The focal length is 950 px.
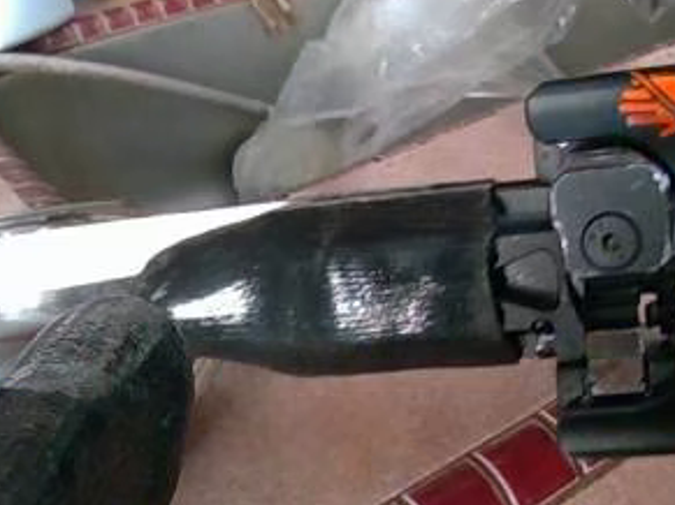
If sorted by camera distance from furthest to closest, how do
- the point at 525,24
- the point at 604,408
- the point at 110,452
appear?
the point at 525,24, the point at 604,408, the point at 110,452

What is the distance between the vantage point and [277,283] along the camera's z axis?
14.5 cm

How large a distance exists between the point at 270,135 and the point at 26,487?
0.579 m

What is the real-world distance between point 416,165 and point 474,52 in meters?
0.267

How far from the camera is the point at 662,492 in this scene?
219 millimetres

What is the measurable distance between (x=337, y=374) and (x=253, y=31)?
545 mm

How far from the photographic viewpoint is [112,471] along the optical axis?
78mm

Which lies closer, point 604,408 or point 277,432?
point 604,408

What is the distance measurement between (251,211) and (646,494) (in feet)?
0.397

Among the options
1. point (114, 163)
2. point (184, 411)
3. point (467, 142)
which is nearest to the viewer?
point (184, 411)

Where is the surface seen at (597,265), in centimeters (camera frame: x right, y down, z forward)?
(3.5, 0.2, 12.4)

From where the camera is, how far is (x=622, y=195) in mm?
122

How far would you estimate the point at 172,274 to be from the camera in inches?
6.10

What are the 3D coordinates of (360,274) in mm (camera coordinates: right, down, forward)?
(3, 3, 140)

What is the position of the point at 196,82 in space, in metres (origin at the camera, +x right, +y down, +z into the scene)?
(-0.095, -0.115, 0.650)

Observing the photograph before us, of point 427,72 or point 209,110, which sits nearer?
point 427,72

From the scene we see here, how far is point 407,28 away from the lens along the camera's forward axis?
2.017 feet

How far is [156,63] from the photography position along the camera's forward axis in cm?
63.1

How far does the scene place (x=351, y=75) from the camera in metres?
0.618

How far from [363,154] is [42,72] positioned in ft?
0.645

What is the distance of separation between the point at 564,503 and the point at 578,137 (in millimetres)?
99

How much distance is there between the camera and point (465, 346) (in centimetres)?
13.6
